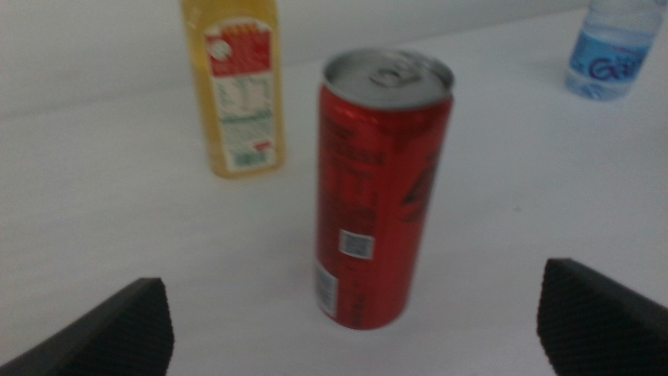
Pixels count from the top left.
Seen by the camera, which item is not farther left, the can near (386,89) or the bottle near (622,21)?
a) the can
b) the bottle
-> b)
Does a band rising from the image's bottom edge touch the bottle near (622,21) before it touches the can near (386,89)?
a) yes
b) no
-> b)
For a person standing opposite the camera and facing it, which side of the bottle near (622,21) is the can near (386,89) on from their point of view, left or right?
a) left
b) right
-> b)
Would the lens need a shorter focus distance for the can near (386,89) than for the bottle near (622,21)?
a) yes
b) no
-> a)
